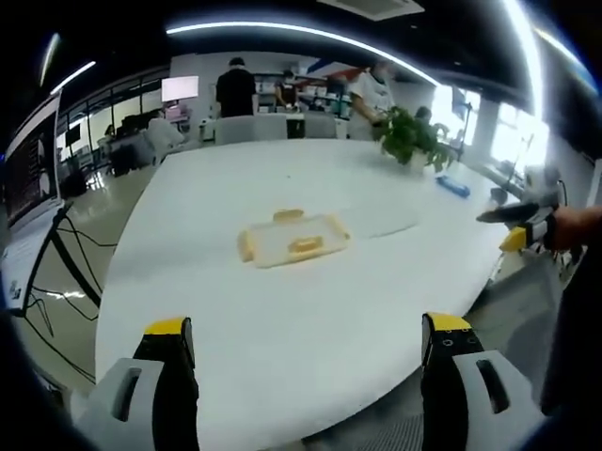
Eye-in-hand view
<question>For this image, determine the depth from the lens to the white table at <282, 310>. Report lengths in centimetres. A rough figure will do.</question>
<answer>25 cm</answer>
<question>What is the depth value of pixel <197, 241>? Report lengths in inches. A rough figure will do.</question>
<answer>14 in</answer>
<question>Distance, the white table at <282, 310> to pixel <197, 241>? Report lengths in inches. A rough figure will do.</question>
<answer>9 in</answer>
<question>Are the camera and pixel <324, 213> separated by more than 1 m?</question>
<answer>no</answer>
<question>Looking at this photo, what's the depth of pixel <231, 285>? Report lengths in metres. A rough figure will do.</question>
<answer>0.28 m</answer>
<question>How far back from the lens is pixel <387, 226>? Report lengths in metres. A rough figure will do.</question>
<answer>0.44 m</answer>
